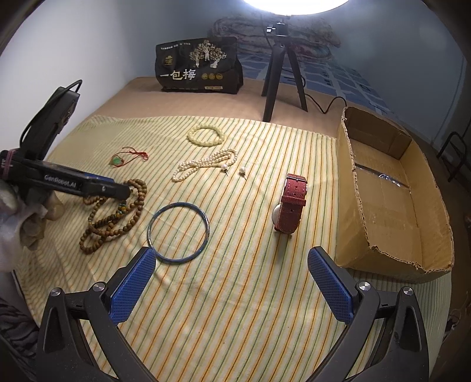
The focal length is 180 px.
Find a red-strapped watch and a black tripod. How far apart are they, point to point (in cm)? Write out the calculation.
Red-strapped watch: at (290, 206), depth ≈ 14.2 cm
Black tripod: at (275, 69), depth ≈ 26.0 cm
Offset in the image plane ≈ 23.5 cm
Depth offset = 26.0 - 14.2 = 11.8 cm
Distance = √(offset in the image plane² + depth offset²) = √(23.5² + 11.8²) = 26.3 cm
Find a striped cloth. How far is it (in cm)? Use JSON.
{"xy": [235, 308], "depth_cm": 13.6}
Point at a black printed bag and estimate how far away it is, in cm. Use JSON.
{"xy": [200, 68], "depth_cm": 35.5}
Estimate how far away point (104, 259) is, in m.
0.161
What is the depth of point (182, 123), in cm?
30.8
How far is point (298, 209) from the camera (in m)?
0.141
